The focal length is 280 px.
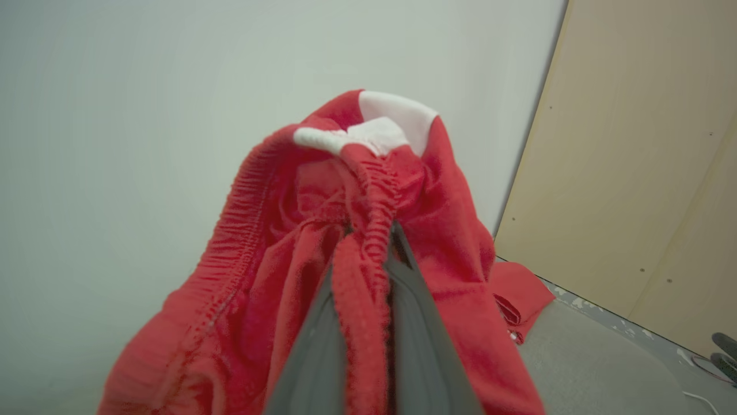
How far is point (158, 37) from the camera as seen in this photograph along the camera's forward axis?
1.136 feet

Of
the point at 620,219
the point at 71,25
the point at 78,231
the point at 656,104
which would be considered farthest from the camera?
the point at 620,219

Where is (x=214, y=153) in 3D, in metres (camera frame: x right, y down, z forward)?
(-0.234, -0.070, 0.435)

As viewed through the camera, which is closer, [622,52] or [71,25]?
[71,25]

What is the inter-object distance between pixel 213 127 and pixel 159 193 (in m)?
0.123

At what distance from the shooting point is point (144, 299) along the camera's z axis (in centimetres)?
43.3

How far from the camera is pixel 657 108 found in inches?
28.92

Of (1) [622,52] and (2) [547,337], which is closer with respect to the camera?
(2) [547,337]

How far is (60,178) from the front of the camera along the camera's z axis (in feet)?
1.064

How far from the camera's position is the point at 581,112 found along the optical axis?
0.871 metres

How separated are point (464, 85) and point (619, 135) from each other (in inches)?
19.67

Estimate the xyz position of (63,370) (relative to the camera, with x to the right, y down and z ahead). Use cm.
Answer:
(-44.4, 25.4, 38.4)

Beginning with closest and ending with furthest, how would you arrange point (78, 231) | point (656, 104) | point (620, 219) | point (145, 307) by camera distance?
point (78, 231) → point (145, 307) → point (656, 104) → point (620, 219)

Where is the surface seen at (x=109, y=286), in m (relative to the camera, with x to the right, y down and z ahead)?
(-0.370, 0.128, 0.394)

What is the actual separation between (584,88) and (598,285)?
652mm

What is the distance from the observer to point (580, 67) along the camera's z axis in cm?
85.1

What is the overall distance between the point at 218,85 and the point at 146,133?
0.118 m

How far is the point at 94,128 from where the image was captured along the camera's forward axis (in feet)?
1.090

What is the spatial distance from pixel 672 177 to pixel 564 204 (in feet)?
0.943

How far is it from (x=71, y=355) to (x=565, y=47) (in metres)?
1.372

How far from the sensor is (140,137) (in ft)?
1.201

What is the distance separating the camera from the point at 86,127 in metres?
0.327
